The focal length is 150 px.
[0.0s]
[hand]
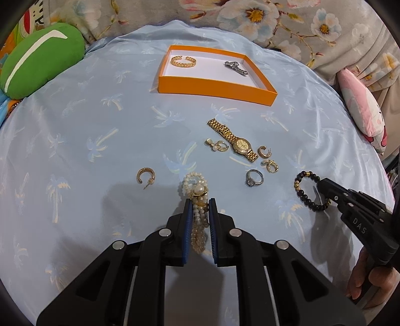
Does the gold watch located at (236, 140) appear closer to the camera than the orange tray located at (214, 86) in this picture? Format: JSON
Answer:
{"result": true}
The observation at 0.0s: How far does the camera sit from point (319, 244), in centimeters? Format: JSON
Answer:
{"result_cm": 12.4}
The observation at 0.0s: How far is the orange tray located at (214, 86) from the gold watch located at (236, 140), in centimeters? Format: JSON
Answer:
{"result_cm": 10.3}
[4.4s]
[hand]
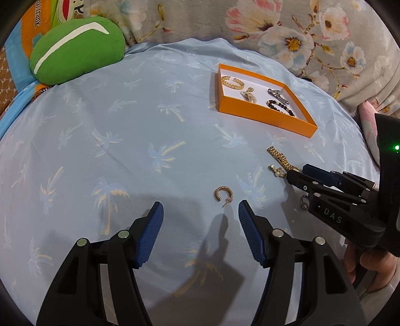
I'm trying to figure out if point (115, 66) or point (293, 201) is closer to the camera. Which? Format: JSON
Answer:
{"result": "point (293, 201)"}
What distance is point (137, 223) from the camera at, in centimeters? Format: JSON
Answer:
{"result_cm": 8.6}
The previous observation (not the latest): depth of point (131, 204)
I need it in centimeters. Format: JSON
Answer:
{"result_cm": 12.7}
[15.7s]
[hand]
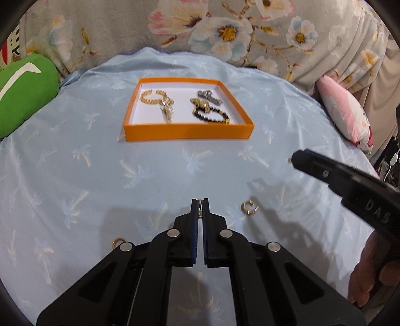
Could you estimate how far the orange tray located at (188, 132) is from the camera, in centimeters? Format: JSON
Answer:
{"result_cm": 22.4}
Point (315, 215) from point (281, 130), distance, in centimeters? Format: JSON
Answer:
{"result_cm": 20.6}
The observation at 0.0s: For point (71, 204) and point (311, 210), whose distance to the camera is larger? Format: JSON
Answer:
{"result": "point (311, 210)"}
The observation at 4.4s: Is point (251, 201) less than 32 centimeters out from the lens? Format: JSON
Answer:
{"result": true}
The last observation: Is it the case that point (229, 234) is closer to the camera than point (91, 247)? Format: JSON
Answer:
{"result": true}
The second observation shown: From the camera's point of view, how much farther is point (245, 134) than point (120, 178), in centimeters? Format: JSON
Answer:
{"result_cm": 7.9}
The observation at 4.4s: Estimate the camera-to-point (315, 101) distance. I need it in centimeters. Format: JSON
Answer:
{"result_cm": 38.4}
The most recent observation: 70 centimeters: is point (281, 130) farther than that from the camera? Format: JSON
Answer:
{"result": false}
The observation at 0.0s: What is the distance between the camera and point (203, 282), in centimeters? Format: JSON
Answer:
{"result_cm": 9.9}
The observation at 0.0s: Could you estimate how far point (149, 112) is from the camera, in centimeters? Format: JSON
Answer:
{"result_cm": 19.6}
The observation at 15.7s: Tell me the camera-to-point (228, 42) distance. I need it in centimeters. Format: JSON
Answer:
{"result_cm": 40.6}
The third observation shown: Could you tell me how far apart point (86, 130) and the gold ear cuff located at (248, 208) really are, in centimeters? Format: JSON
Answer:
{"result_cm": 29.1}
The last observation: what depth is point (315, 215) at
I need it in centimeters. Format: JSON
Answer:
{"result_cm": 17.2}
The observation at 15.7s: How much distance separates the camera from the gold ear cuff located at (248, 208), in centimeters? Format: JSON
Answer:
{"result_cm": 17.3}
